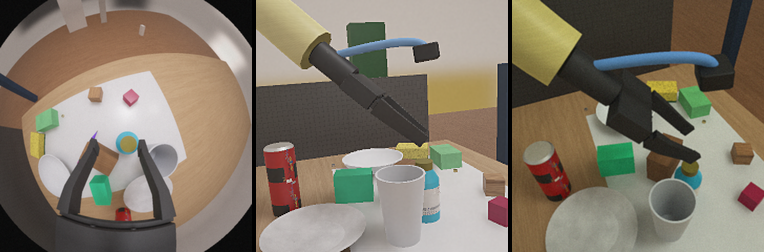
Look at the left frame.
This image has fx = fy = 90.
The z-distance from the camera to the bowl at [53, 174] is 22.8 cm.
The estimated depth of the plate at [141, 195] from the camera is 23.6 cm.
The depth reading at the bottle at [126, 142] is 16.0 cm.
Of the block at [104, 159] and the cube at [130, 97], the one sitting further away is the cube.
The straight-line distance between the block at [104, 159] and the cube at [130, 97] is 17.0 cm.
